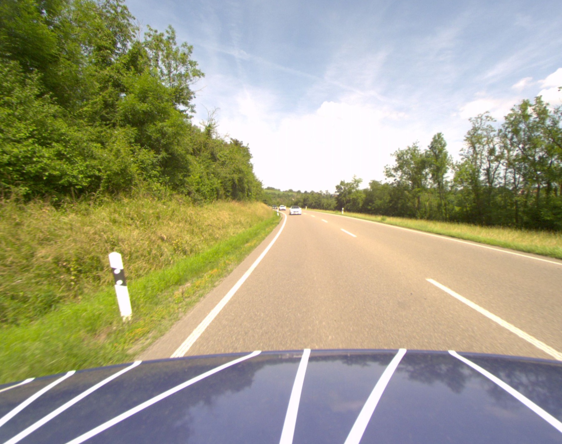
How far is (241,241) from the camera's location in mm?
13191

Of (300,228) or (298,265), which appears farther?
(300,228)

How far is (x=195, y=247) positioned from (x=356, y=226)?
39.6 feet

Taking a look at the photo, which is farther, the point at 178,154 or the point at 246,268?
the point at 178,154

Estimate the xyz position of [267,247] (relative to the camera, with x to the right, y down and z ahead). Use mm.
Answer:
(-492, 1030, 11796)

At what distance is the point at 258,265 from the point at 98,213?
5.71m

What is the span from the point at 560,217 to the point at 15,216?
3963cm

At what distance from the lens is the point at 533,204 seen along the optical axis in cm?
2929

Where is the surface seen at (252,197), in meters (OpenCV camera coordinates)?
(-4.03, -3.82, 43.36)

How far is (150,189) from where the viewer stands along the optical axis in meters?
13.1

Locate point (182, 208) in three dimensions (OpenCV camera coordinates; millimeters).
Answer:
(-4955, -704, 15048)

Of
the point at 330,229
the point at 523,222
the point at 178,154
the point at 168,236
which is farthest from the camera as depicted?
the point at 523,222

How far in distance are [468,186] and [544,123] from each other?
38.0 feet

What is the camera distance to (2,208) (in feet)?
20.5

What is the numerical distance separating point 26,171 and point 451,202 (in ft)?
169

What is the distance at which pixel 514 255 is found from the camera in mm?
8098

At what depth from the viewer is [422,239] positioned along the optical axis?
38.8ft

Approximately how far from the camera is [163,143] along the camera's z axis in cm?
1441

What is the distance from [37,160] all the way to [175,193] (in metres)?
8.74

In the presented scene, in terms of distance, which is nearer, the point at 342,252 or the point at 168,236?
the point at 342,252

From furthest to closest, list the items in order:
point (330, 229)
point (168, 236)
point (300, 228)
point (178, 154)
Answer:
point (300, 228)
point (330, 229)
point (178, 154)
point (168, 236)

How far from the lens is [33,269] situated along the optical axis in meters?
5.82

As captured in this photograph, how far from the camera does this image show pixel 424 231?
49.0 feet
